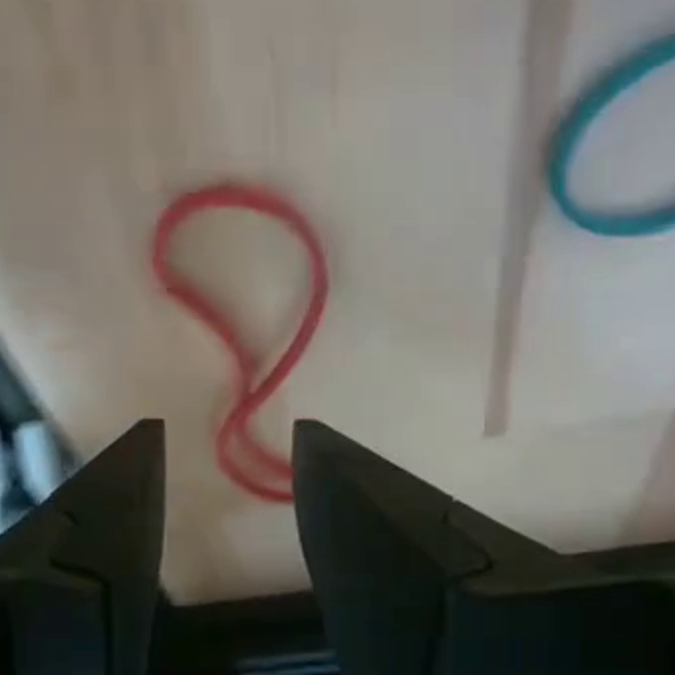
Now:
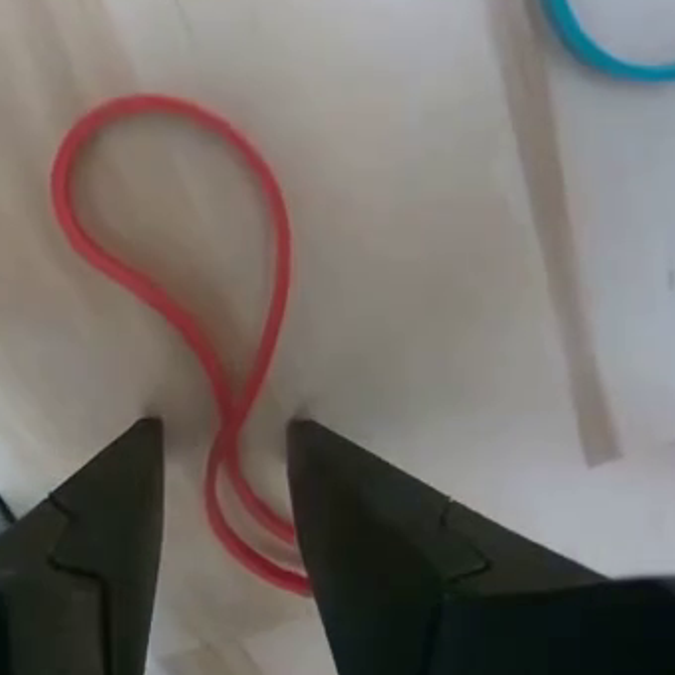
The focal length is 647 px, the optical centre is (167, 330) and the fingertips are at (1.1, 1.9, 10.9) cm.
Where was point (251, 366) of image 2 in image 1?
[272, 369]
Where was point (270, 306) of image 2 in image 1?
[297, 334]
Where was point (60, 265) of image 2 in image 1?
[142, 289]
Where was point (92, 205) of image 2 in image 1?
[179, 255]
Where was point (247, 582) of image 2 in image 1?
[237, 493]
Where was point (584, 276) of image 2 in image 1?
[520, 338]
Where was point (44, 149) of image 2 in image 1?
[148, 214]
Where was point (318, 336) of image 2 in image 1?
[326, 355]
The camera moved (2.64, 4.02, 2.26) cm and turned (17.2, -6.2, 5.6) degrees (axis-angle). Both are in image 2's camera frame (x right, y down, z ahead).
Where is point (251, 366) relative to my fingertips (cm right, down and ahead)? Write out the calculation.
Match in image 1: (272, 369)
Lens distortion: small
Without the rotation = (272, 369) rotated by (-17.2, 6.2, -5.6) degrees = (369, 562)
Shift in y = 562 - 366 = 196 px
Pixels from centre = 562 - 330 = 232 px
Depth = (focal length * move down - pixels from centre * move ahead) / shift = (647 * 4.02 - 232 * 2.26) / 196 = (2600.94 - 524.32) / 196 = 2076.62 / 196 = 10.6 cm
Right of the camera = (x - centre x) * depth / focal length = (251 - 167) * 10.6 / 647 = 1.4 cm
Down from the camera = (y - centre y) * depth / focal length = (366 - 330) * 10.6 / 647 = 0.6 cm
Offset = (right, down, depth) - fingertips = (1.4, 0.6, 10.6) - (1.1, 1.9, 10.9) = (0.3, -1.3, -0.3) cm
Would the fingertips close on that exact spot? maybe
